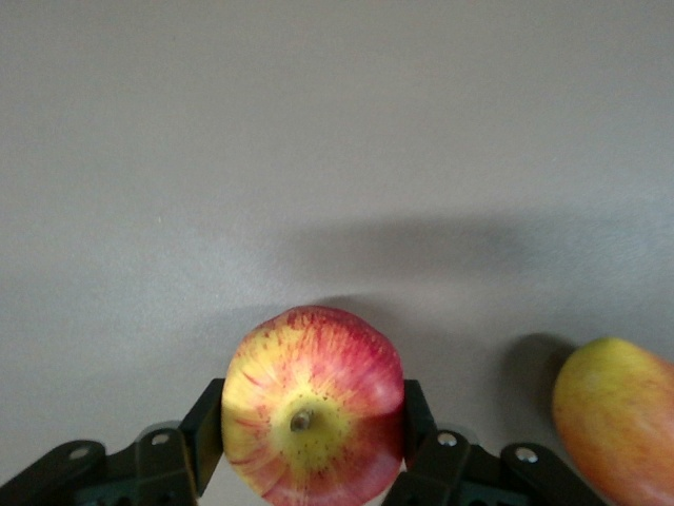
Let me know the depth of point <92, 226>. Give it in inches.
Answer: Close to 8.2 in.
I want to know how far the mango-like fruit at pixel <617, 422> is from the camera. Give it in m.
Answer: About 0.153 m.
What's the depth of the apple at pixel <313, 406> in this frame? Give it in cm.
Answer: Approximately 13.4 cm.
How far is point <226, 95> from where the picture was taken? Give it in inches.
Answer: 8.2 in from the camera.
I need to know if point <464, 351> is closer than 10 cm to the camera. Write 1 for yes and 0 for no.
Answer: 0
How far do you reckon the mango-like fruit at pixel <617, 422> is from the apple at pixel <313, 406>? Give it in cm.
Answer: I get 11.6 cm.
